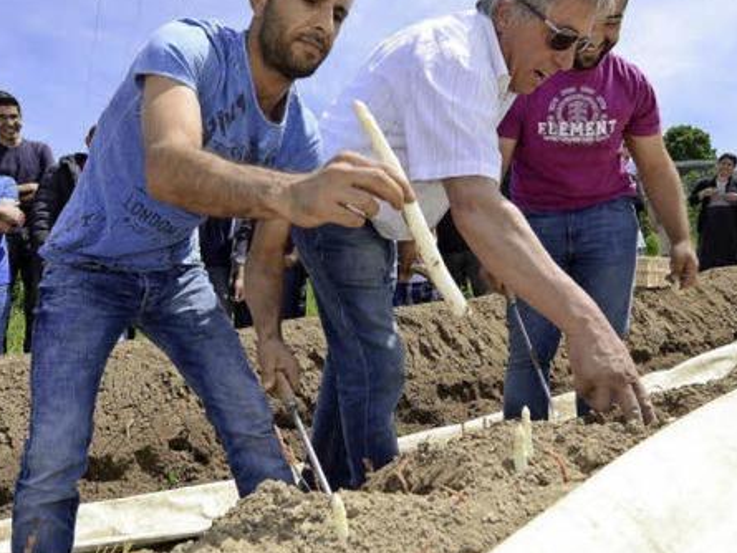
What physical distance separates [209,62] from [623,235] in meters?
1.99

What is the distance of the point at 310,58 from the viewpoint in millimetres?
2440

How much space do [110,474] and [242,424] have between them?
2.25m

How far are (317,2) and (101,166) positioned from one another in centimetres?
66

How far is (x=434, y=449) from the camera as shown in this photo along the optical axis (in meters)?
2.22

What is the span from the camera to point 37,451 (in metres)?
2.35

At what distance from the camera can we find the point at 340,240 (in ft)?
9.21

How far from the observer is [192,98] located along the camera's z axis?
2.14m

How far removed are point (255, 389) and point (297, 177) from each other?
40.8 inches

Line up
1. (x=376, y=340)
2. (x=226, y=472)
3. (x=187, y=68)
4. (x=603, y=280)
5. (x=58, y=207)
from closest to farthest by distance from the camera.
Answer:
(x=187, y=68)
(x=376, y=340)
(x=603, y=280)
(x=226, y=472)
(x=58, y=207)

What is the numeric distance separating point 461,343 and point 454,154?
157 inches

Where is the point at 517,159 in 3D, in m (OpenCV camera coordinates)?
(0.57, -0.45, 3.84)

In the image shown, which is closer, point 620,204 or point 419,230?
point 419,230

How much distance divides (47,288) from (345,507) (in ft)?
3.80

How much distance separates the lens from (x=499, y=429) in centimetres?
250

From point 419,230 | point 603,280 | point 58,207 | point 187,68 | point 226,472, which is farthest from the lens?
point 58,207

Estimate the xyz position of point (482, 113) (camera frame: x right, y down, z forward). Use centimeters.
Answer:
(26, -37, 230)

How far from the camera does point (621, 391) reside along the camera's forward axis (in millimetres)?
2157

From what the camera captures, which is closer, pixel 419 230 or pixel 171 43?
pixel 419 230

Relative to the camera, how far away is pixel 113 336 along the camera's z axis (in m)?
2.52

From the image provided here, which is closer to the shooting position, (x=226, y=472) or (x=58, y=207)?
(x=226, y=472)

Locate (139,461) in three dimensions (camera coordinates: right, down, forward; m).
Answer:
(-1.07, 0.87, 4.75)

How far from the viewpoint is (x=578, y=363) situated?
216 centimetres
